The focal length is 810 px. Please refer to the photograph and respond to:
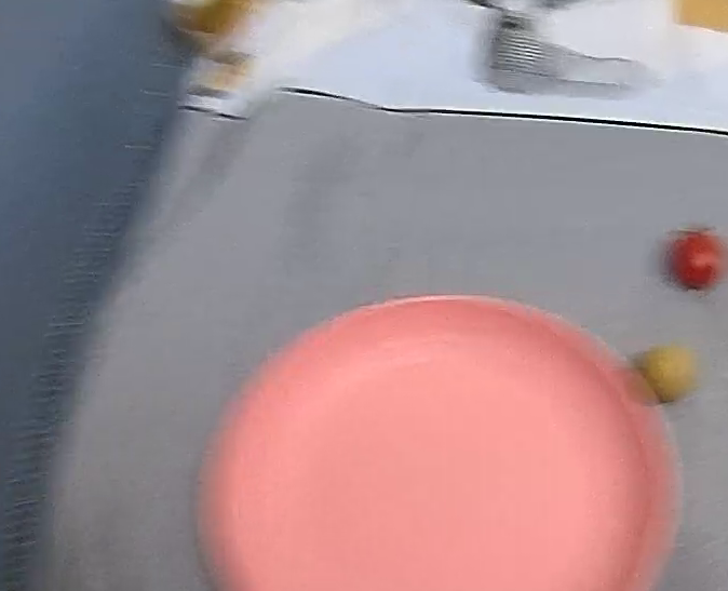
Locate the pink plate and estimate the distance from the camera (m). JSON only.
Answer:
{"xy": [441, 498], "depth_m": 0.347}

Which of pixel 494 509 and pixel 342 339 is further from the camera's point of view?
pixel 342 339

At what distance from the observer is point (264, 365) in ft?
1.345

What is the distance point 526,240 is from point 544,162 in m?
0.072

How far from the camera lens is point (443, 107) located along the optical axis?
0.545m

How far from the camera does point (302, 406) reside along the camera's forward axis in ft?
1.242

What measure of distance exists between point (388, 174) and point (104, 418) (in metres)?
0.229

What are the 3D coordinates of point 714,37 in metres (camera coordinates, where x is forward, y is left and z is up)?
(0.566, -0.261, 0.214)

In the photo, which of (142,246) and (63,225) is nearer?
(63,225)

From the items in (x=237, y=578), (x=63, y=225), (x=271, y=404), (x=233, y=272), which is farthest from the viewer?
(x=233, y=272)

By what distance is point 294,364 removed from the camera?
38.4 cm

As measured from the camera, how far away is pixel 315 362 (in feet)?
1.270

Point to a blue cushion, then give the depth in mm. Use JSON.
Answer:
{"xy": [9, 174], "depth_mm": 376}

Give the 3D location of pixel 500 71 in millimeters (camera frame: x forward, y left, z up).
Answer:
(563, -93, 164)

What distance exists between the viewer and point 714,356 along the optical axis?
0.389m

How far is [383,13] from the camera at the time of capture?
0.622 metres

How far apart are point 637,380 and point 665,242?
103 millimetres

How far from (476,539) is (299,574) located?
79 mm

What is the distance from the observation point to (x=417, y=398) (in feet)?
1.246
